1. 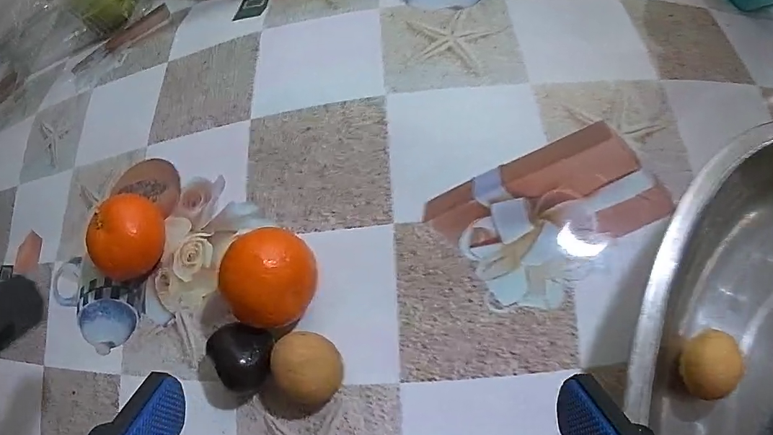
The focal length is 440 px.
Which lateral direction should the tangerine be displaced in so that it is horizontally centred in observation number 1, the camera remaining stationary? right
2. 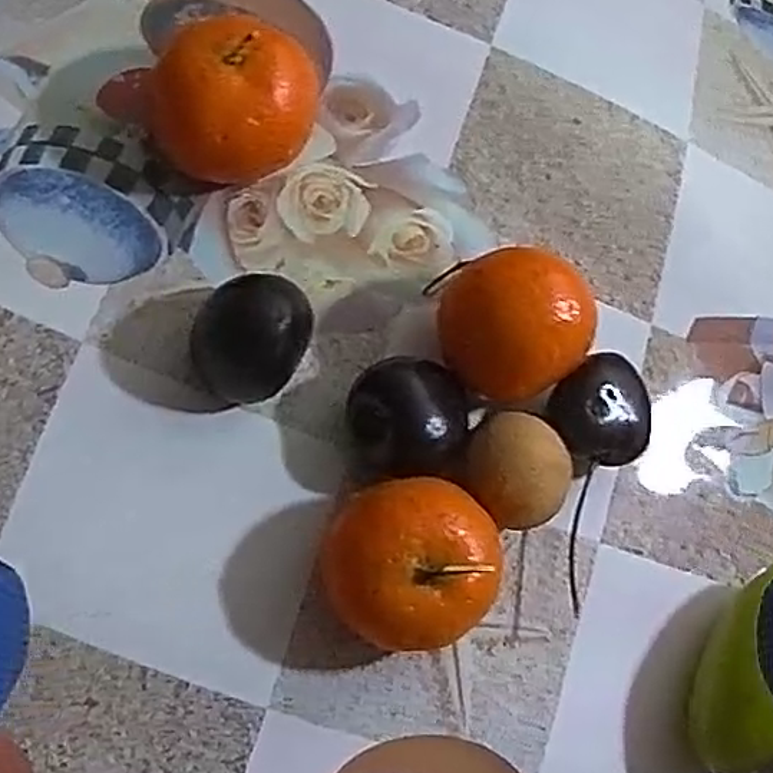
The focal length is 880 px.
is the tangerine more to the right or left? left
